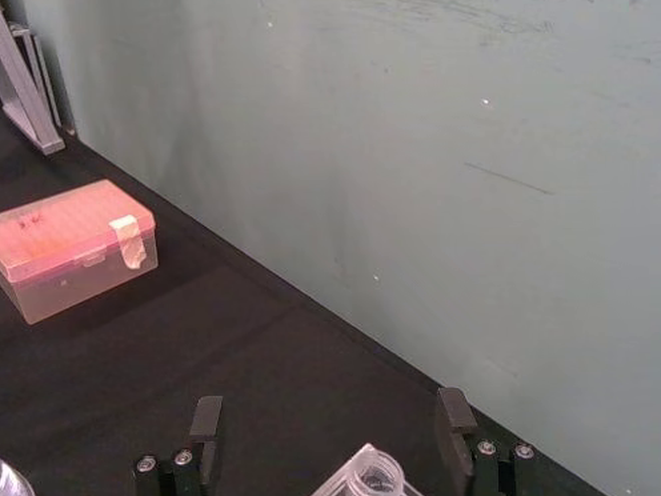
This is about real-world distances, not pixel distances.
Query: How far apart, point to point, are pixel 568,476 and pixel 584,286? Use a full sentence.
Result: Pixel 568,476 and pixel 584,286 sit about 36.2 cm from each other.
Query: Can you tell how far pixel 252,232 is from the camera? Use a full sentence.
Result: The distance from the camera to pixel 252,232 comes out to 109.9 cm.
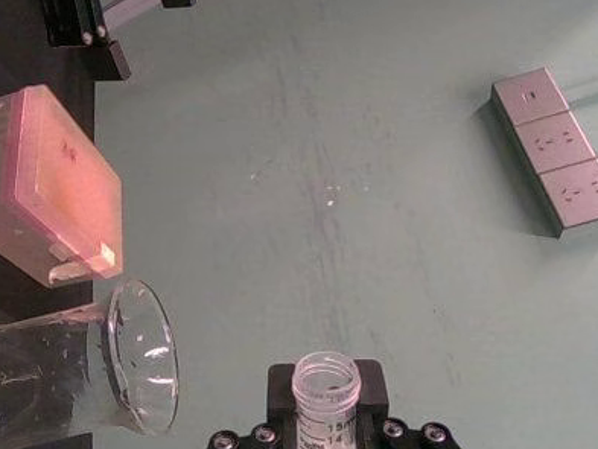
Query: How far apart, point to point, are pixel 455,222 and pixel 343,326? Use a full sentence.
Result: Pixel 455,222 and pixel 343,326 sit about 21.2 cm from each other.
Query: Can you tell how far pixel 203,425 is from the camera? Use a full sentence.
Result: The distance from the camera to pixel 203,425 comes out to 77.5 cm.
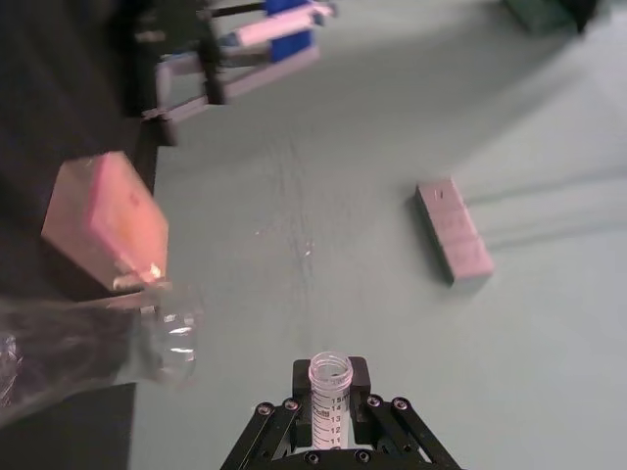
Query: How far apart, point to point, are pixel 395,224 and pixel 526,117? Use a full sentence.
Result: Pixel 395,224 and pixel 526,117 sit about 49.9 cm from each other.
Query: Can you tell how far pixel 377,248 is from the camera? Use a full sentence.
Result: The distance from the camera to pixel 377,248 comes out to 86.3 cm.
